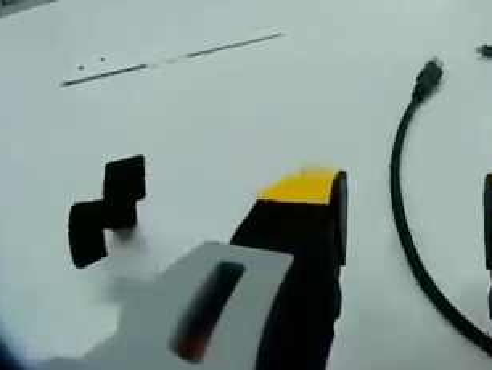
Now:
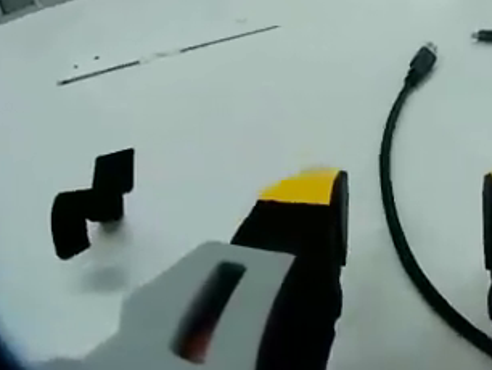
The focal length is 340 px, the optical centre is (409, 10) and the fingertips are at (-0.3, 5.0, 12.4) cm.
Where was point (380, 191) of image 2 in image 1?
[391, 202]
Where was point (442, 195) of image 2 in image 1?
[448, 206]
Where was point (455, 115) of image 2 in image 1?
[461, 129]
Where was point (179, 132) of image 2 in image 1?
[188, 140]
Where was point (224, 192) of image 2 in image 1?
[230, 198]
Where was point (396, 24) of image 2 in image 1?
[400, 35]
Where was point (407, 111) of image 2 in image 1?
[414, 125]
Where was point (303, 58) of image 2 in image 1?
[310, 68]
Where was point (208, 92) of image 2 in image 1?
[216, 100]
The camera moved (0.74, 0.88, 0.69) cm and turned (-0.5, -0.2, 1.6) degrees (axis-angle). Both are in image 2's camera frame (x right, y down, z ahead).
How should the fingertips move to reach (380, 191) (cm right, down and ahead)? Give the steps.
Same point in image 1: (391, 202)
Lens distortion: significant, but it mostly cancels in the depth
With the camera's turn undone = (391, 202) rotated by (0.5, 0.2, -1.6) degrees = (398, 198)
Shift in x = 398 - 380 = 18 px
Pixels from centre = 398 - 409 = -11 px
Depth = (focal length * move right - pixels from centre * move ahead) / shift = (340 * 0.74 - (-11) * 0.69) / 18 = (251.6 - (-7.59)) / 18 = 259.19 / 18 = 14.4 cm
Right of the camera: about -1.3 cm
Down from the camera: about 8.5 cm
From the fingertips = (right, down, depth) - fingertips = (-1.3, 8.5, 14.4) - (-0.3, 5.0, 12.4) = (-1.0, 3.5, 2.0) cm
Between the fingers? no
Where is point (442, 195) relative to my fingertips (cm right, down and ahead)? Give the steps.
Same point in image 1: (448, 206)
Lens distortion: too large to triangulate
Depth: about 14.7 cm
Right of the camera: about 1.6 cm
Down from the camera: about 8.9 cm
From the fingertips = (right, down, depth) - fingertips = (1.6, 8.9, 14.7) - (-0.3, 5.0, 12.4) = (1.9, 3.9, 2.3) cm
Between the fingers? no
